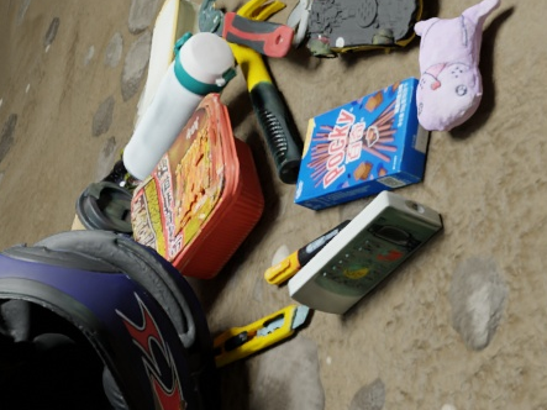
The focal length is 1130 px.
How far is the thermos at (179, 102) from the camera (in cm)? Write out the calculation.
Edge pixels: (221, 37), (129, 175)
Physical size across the line of sight ≈ 18.6 cm
Size in the image = sqrt((221 - 129)^2 + (175 - 37)^2) = 166 px
Distance from the camera = focal length * physical size / size in the image = 1130 * 18.6 / 166 = 126.6 cm
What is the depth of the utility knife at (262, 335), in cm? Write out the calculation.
Edge pixels: (213, 352), (312, 314)
Physical size across the line of sight ≈ 9.8 cm
Size in the image = sqrt((312 - 213)^2 + (352 - 314)^2) = 106 px
Distance from the camera = focal length * physical size / size in the image = 1130 * 9.8 / 106 = 104.5 cm
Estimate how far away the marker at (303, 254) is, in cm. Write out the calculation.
Edge pixels: (269, 284), (346, 220)
Physical size across the line of sight ≈ 9.0 cm
Size in the image = sqrt((346 - 269)^2 + (284 - 220)^2) = 100 px
Distance from the camera = focal length * physical size / size in the image = 1130 * 9.0 / 100 = 101.7 cm
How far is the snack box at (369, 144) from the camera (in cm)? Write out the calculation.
Edge pixels: (299, 172), (429, 134)
Physical size across the line of sight ≈ 11.7 cm
Size in the image = sqrt((429 - 299)^2 + (172 - 134)^2) = 135 px
Distance from the camera = focal length * physical size / size in the image = 1130 * 11.7 / 135 = 97.9 cm
